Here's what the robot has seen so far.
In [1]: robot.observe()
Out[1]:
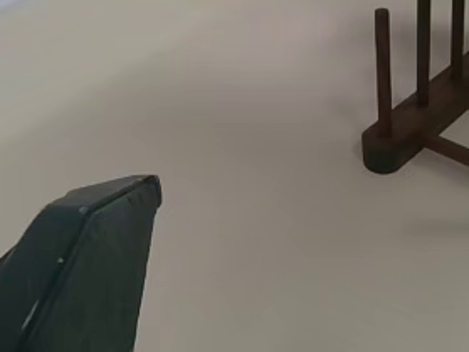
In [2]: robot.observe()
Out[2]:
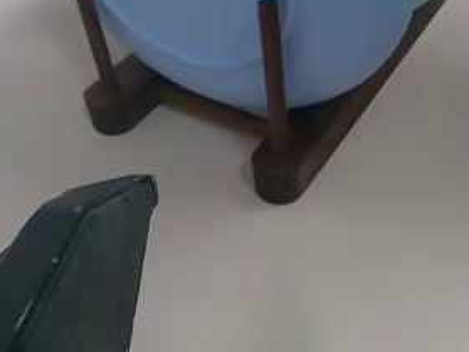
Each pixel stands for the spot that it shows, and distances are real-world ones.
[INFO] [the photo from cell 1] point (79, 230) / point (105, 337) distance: 1.3 cm.
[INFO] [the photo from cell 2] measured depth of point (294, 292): 25.2 cm.
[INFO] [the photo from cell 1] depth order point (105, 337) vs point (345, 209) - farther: Point (345, 209).
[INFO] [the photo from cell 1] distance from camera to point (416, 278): 29.7 cm.
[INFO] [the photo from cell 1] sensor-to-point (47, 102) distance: 46.9 cm.
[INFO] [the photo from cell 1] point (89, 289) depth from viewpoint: 7.7 cm.
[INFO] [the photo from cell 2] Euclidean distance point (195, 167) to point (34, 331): 24.1 cm.
